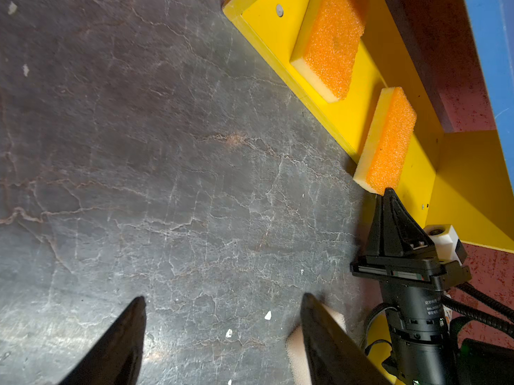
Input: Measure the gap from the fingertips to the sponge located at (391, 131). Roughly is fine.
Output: Distance is 31 centimeters.
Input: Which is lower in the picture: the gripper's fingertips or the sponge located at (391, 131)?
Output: The gripper's fingertips are lower in the picture.
